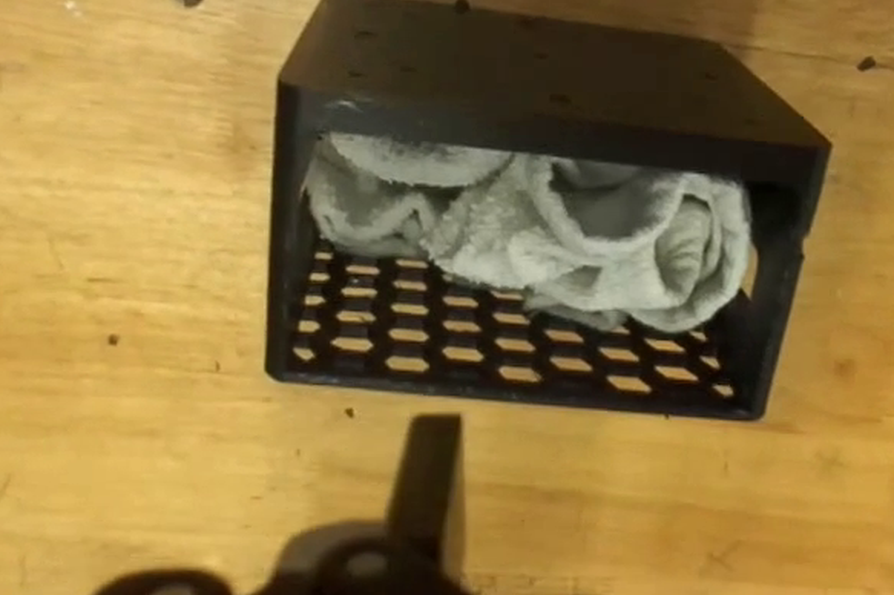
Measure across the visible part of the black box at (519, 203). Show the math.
Physical size ≈ 13.3 cm
Edges: (272, 182), (810, 229)
Size in the image = √((810 − 272)² + (229 − 182)²) = 540 px
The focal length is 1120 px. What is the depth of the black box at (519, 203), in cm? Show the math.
Depth = focal length × physical size ÷ size in the image = 1120 × 13.3 ÷ 540 = 27.6 cm
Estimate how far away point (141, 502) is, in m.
0.46
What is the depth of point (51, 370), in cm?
42.8
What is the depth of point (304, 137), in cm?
26.3
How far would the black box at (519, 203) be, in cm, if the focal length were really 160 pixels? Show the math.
Depth = focal length × physical size ÷ size in the image = 160 × 13.3 ÷ 540 = 3.9 cm
